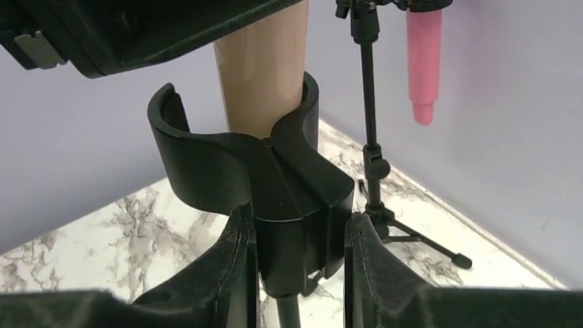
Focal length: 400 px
What's the distance to the pink microphone from the camera position?
Answer: It's about 42.1 centimetres away.
How deep is the peach-coloured cylinder at x=260, y=57 relative to the fingertips, in the gripper's pointing direction?
Answer: Something like 3.5 centimetres.
Are the gripper and the peach-coloured cylinder at x=260, y=57 aligned to within 2 centimetres? Return a boolean.
Answer: false
which way to nudge the arm for the pink microphone, left or right
Answer: Right, as far as I can tell.
